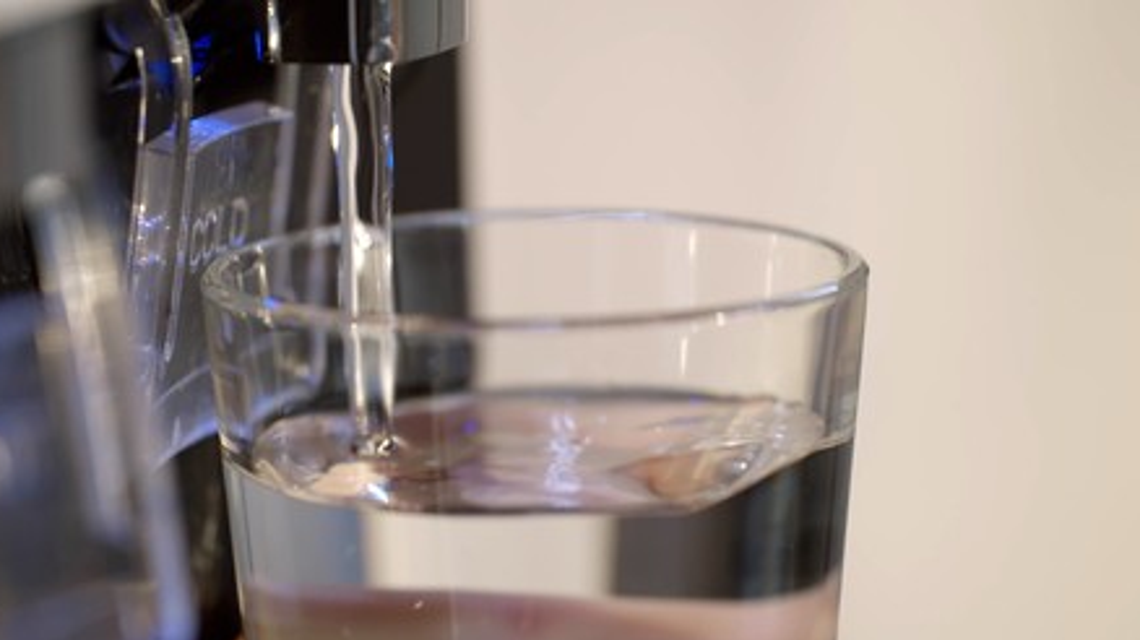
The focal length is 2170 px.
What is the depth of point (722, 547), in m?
0.268
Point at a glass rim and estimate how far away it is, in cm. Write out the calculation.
Location: (467, 323)
Endpoints: (201, 287), (868, 266)
Apparent span = √((868 - 201)² + (287 - 266)²) = 667 px
True span ≈ 8.3 cm
Distance = focal length · true span / apparent span = 2170 · 8.3 / 667 = 27.0 cm
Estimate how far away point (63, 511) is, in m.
0.332
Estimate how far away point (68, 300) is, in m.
0.293
